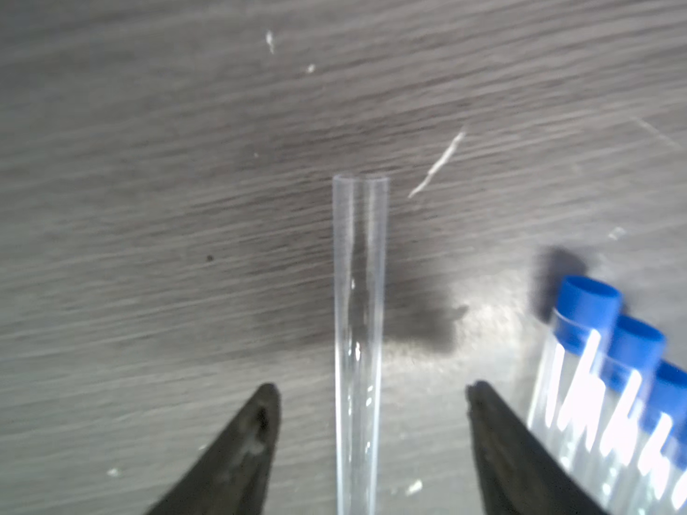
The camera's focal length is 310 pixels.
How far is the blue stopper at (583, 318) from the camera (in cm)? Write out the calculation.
Physical size ≈ 2.2 cm
Edges: (572, 354), (596, 280)
Size in pixels = √((596 − 572)² + (354 − 280)²) = 78 px
Distance from the camera = focal length × physical size ÷ size in pixels = 310 × 2.2 ÷ 78 = 8.7 cm
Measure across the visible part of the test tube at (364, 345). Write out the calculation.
Physical size ≈ 1.6 cm
Edges: (335, 345), (381, 345)
Size in pixels = 381 − 335 = 46 px
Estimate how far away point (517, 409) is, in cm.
11.3
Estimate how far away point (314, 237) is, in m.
0.097
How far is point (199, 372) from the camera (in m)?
0.107
